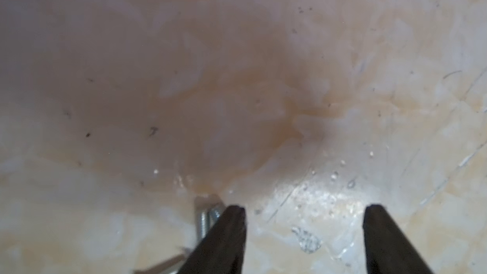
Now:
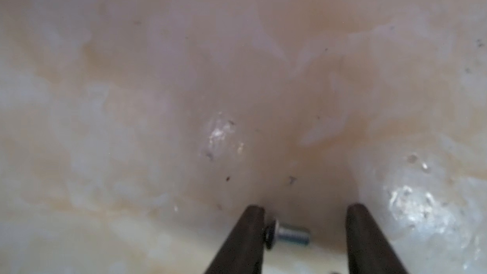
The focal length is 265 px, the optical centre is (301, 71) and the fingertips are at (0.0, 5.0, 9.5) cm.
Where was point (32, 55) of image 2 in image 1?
out of view
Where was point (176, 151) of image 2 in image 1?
[28, 112]
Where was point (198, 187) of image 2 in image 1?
[55, 147]
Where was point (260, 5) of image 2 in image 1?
out of view
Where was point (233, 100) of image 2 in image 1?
[91, 59]
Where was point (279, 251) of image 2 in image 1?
[145, 200]
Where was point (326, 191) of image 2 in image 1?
[187, 138]
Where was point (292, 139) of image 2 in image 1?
[152, 93]
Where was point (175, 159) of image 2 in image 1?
[27, 120]
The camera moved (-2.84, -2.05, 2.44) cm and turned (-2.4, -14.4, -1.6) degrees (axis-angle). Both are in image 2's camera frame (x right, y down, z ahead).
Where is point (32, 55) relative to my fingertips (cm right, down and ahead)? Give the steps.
Match in image 1: out of view, so can't triangulate
Depth by eye ≈ 9.6 cm
Right of the camera = (x − centre x) × depth ÷ focal length = (32 − 301) × 9.6 ÷ 265 = -9.7 cm
Down from the camera = (y − centre y) × depth ÷ focal length = (55 − 71) × 9.6 ÷ 265 = -0.6 cm
From the fingertips = (right, down, depth) − fingertips = (-9.7, -0.6, 9.6) − (0.0, 5.0, 9.5) = (-9.7, -5.6, 0.1) cm
Would the fingertips close on that exact spot? no
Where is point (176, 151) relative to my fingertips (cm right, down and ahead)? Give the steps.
Match in image 1: (28, 112)
Lens distortion: small
Without the rotation = (28, 112) rotated by (2.4, 14.4, 1.6) degrees = (139, 89)
Shift in y = 89 − 151 = -62 px
Pixels from centre = 89 − 71 = 18 px
Depth = (focal length × move down − pixels from centre × move ahead) ÷ shift = (265 × (-2.05) − 18 × 2.44) ÷ (-62) = (-543.25 − 43.92) ÷ (-62) = -587.17 ÷ (-62) = 9.5 cm
Right of the camera ≈ -4.5 cm
Down from the camera ≈ 2.7 cm
From the fingertips = (right, down, depth) − fingertips = (-4.5, 2.7, 9.5) − (0.0, 5.0, 9.5) = (-4.5, -2.3, 0.0) cm
Would the fingertips close on that exact spot? no
